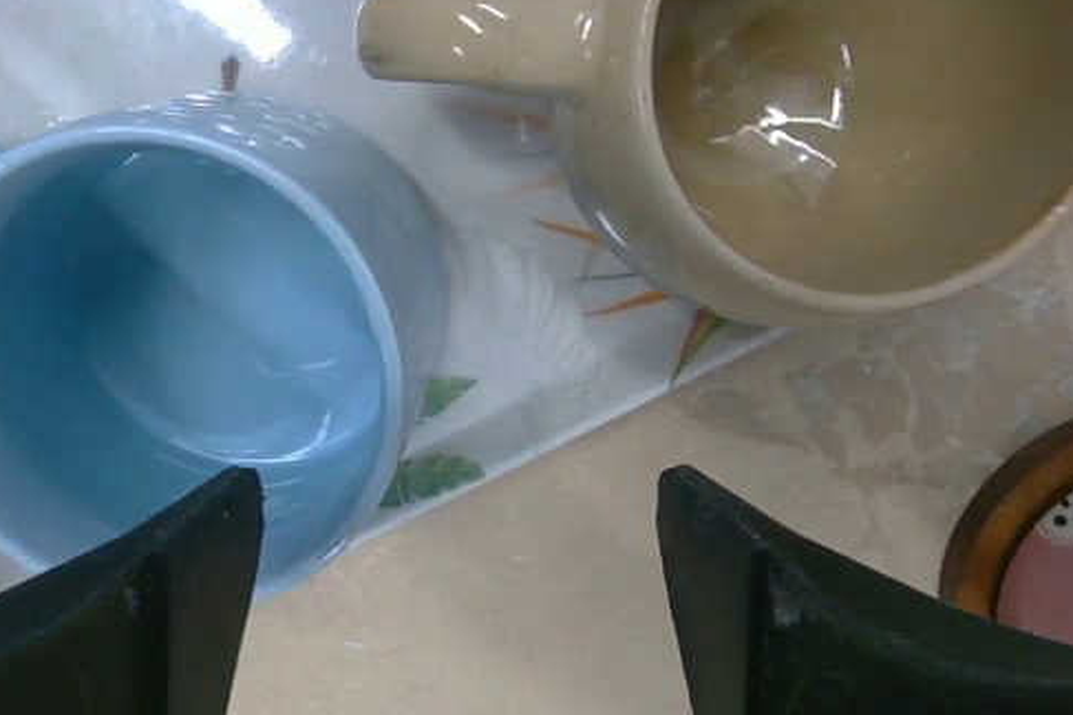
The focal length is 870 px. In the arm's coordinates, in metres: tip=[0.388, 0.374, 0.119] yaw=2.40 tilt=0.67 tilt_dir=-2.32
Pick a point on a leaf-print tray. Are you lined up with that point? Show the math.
Leaf-print tray: pixel (517, 323)
Going straight down, the gripper lands at: (457, 372)
Error right in the picture ≈ 0.016 m
Error up in the picture ≈ 0.013 m
Picture right, in the arm's axes = (cos(yaw), sin(yaw)) = (cos(2.40), sin(2.40)) = (-0.737, 0.675)
Picture up, in the arm's axes = (-sin(yaw), cos(yaw)) = (-0.675, -0.737)
Move = error right * picture right + error up * picture up = 0.016 * (-0.737, 0.675) + 0.013 * (-0.675, -0.737) = (-0.021, 0.001) m
New position = tip + move = (0.388, 0.374) + (-0.021, 0.001) = (0.367, 0.375) m
Length of the move = sqrt((-0.021)^2 + 0.001^2) = 0.021 m
Lined up (within 0.02 m)? 0.021 >= 0.02, so no
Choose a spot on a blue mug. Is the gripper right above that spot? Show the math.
Blue mug: pixel (155, 367)
Going straight down, the gripper lands at: (457, 372)
Error right in the picture ≈ -0.081 m
Error up in the picture ≈ 0.004 m
Picture right, in the arm's axes = (cos(yaw), sin(yaw)) = (cos(2.40), sin(2.40)) = (-0.737, 0.675)
Picture up, in the arm's axes = (-sin(yaw), cos(yaw)) = (-0.675, -0.737)
Move = error right * picture right + error up * picture up = -0.081 * (-0.737, 0.675) + 0.004 * (-0.675, -0.737) = (0.057, -0.058) m
New position = tip + move = (0.388, 0.374) + (0.057, -0.058) = (0.445, 0.316) m
Length of the move = sqrt(0.057^2 + (-0.058)^2) = 0.081 m
Lined up (within 0.02 m)? 0.081 >= 0.02, so no
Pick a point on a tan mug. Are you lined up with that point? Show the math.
Tan mug: pixel (870, 73)
Going straight down, the gripper lands at: (457, 372)
Error right in the picture ≈ 0.095 m
Error up in the picture ≈ 0.076 m
Picture right, in the arm's axes = (cos(yaw), sin(yaw)) = (cos(2.40), sin(2.40)) = (-0.737, 0.675)
Picture up, in the arm's axes = (-sin(yaw), cos(yaw)) = (-0.675, -0.737)
Move = error right * picture right + error up * picture up = 0.095 * (-0.737, 0.675) + 0.076 * (-0.675, -0.737) = (-0.121, 0.008) m
New position = tip + move = (0.388, 0.374) + (-0.121, 0.008) = (0.267, 0.382) m
Length of the move = sqrt((-0.121)^2 + 0.008^2) = 0.121 m
Lined up (within 0.02 m)? 0.121 >= 0.02, so no
